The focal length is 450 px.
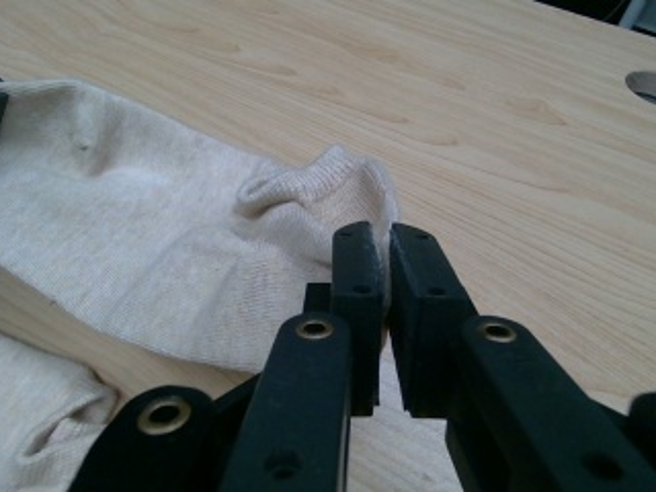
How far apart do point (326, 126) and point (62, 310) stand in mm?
163

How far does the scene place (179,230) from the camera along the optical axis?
0.482 ft

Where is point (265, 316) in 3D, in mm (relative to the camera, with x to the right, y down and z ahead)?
(-15, 17, 110)

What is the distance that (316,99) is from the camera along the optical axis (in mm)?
276

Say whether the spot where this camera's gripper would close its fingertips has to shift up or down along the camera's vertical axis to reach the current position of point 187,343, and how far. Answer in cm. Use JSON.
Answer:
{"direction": "down", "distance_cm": 1.8}

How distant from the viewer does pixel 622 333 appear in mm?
178

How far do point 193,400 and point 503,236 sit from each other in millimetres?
182

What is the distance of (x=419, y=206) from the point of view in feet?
0.722

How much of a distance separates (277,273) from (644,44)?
0.395 metres

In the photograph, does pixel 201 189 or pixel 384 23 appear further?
pixel 384 23

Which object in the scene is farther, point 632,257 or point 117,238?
point 632,257

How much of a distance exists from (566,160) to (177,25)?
0.933 feet

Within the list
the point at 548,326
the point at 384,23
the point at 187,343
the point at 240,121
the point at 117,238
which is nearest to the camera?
the point at 187,343

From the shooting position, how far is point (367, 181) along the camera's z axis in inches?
4.89

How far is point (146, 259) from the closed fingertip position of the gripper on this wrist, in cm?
7.3

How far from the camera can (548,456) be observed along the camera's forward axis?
0.149 ft

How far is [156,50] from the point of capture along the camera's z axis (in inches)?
12.13

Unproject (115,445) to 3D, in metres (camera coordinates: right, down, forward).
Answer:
(-0.025, 0.024, 0.054)

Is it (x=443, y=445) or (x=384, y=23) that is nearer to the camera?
(x=443, y=445)

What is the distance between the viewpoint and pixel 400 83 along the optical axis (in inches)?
11.54

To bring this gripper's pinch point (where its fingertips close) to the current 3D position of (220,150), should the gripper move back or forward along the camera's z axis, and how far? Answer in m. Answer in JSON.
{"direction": "forward", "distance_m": 0.058}

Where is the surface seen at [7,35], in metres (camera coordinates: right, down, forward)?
(-0.220, -0.145, 0.312)

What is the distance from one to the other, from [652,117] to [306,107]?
0.225 metres

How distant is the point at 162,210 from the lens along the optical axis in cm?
15.4

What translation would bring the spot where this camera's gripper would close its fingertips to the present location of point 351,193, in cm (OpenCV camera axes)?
(-0.6, -2.1, 1.5)

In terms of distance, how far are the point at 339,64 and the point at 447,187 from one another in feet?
0.434

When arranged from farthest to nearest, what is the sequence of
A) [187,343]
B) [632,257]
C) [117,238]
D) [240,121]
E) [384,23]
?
1. [384,23]
2. [240,121]
3. [632,257]
4. [117,238]
5. [187,343]
